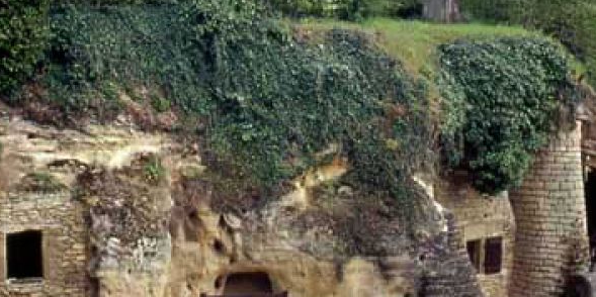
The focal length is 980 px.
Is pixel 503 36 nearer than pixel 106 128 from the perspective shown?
No

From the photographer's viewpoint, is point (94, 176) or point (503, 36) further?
point (503, 36)

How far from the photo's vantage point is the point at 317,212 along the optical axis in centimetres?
1663

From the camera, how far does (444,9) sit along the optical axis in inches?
892

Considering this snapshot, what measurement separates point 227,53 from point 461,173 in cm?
614

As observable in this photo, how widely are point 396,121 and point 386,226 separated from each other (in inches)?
75.0

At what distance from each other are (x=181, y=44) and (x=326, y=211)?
146 inches

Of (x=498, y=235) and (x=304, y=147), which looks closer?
(x=304, y=147)

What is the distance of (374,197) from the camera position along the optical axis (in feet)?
55.6

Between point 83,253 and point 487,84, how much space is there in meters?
9.04

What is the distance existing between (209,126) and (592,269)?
10.6 meters

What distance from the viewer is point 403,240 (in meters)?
16.8

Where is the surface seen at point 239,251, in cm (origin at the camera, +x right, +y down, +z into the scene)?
(-98, 171, 1624)

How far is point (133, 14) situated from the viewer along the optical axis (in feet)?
53.0

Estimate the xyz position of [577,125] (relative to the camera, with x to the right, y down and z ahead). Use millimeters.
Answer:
(6039, -488, 21420)

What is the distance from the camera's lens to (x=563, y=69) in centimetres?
2119

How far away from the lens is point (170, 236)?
15550 mm

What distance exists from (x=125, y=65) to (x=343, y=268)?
495 centimetres

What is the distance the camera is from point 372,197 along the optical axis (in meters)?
17.0

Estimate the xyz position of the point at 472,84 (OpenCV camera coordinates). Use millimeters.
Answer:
(3452, -1272, 19629)

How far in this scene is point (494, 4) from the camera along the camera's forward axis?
2660 cm
